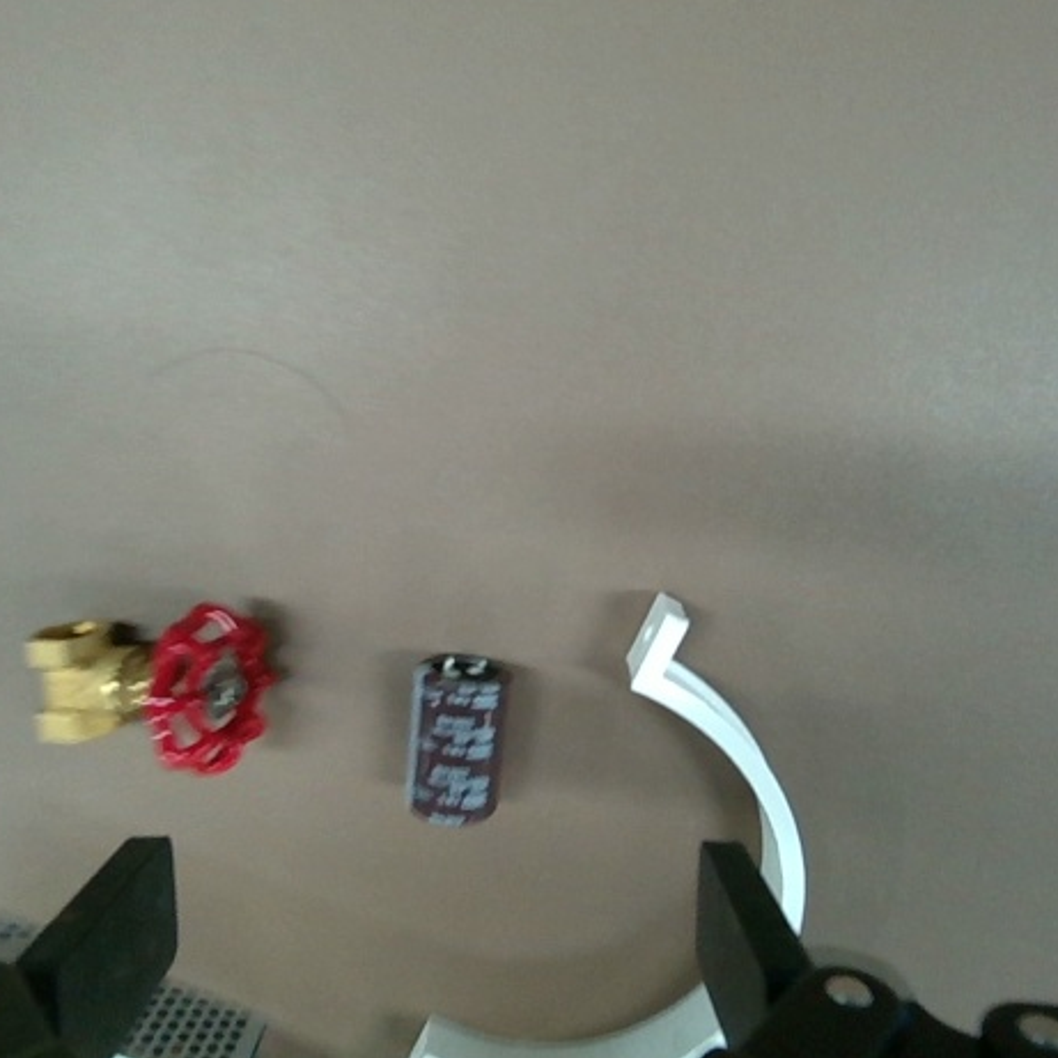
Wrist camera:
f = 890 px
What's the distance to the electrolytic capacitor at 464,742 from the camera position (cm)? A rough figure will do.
I'd estimate 27 centimetres.
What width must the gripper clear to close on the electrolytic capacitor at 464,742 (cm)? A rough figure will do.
3 centimetres, roughly.
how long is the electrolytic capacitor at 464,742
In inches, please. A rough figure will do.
around 2 inches
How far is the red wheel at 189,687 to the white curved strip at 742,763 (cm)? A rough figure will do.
They're about 16 centimetres apart.
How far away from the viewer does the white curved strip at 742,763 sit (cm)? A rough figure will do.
It's 27 centimetres away.
